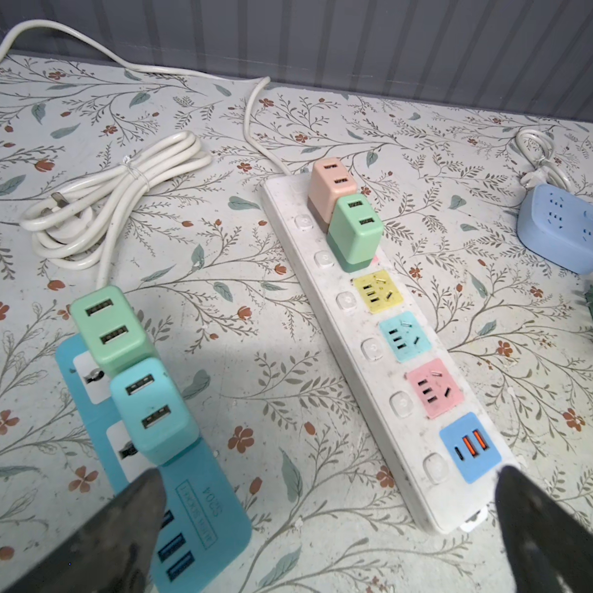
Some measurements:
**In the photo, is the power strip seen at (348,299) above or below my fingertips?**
above

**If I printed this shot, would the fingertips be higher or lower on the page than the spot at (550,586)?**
higher

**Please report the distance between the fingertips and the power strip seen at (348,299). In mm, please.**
180 millimetres

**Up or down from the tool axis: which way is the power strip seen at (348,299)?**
down

